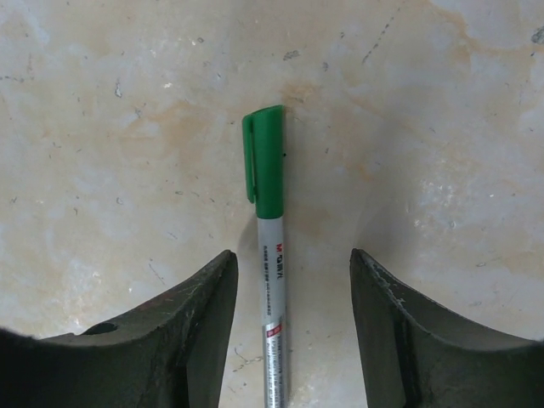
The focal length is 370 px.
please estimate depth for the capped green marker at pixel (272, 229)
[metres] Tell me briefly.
0.146 m or so.

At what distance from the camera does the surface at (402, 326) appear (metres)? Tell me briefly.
I'd say 0.076 m.

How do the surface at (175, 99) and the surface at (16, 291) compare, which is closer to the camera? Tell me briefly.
Closer: the surface at (175, 99)

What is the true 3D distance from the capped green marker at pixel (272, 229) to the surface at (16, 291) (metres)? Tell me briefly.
Somewhere around 0.140 m.

